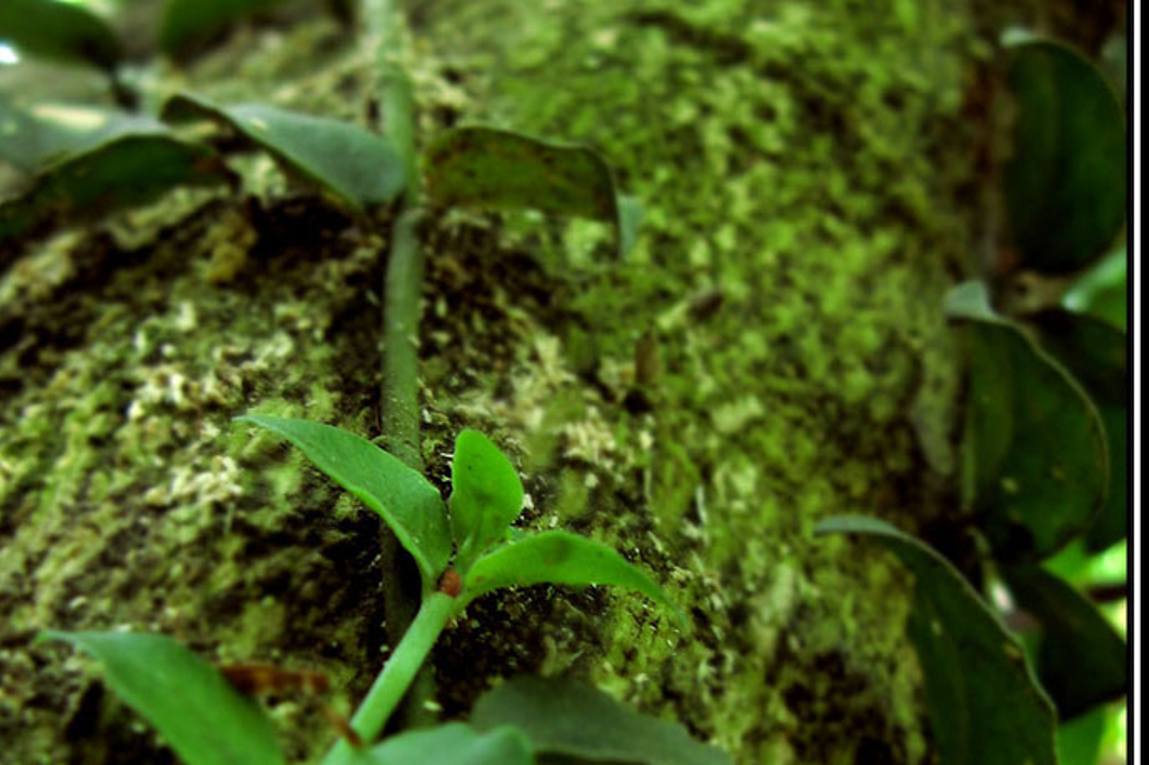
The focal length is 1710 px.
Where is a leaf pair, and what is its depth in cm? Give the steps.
Position in the image: (459, 517)
Edges: (237, 417), (677, 615)
Apparent size = √((677 − 237)² + (615 − 417)²) = 482 px
Real size ≈ 5.7 cm
Distance = focal length × real size ÷ apparent size = 1710 × 5.7 ÷ 482 = 20.2 cm
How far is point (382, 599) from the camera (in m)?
0.214
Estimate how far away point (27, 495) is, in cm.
23.7
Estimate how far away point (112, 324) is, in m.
0.264
